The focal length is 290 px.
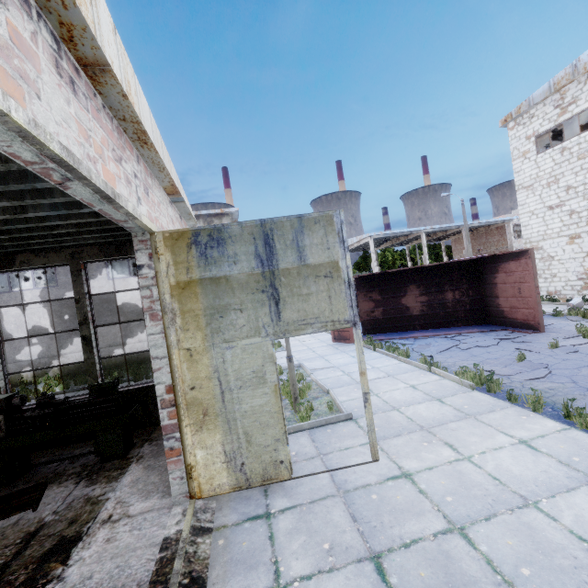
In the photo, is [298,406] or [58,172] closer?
[58,172]

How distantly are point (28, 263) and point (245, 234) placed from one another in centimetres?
591

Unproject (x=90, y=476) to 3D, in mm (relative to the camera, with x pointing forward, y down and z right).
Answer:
(5277, 3274, -3653)

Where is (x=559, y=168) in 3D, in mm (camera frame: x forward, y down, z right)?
(15578, -6645, 14045)

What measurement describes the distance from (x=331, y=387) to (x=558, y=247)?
53.9 feet

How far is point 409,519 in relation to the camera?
3.46m

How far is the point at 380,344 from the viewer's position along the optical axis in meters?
11.9

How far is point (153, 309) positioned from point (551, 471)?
229 inches

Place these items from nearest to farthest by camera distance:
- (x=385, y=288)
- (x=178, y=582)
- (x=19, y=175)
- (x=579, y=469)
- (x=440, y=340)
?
(x=178, y=582) → (x=19, y=175) → (x=579, y=469) → (x=440, y=340) → (x=385, y=288)

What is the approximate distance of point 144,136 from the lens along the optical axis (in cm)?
361

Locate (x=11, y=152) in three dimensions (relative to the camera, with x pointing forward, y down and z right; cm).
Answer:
(187, -90, -180)

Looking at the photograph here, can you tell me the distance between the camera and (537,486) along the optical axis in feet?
12.1

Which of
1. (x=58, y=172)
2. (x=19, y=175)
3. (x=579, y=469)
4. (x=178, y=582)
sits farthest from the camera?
(x=579, y=469)

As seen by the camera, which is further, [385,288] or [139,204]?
[385,288]

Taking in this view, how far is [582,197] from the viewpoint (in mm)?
14766

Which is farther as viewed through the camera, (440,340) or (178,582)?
(440,340)

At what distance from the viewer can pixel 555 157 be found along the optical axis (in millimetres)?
15672

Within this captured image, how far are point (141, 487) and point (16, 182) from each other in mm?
4679

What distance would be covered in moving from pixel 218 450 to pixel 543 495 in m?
4.14

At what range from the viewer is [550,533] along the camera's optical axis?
304 centimetres

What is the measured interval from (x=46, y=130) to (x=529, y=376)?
9.35 m

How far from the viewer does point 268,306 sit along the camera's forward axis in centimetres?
430

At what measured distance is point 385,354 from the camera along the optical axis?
10.9 m
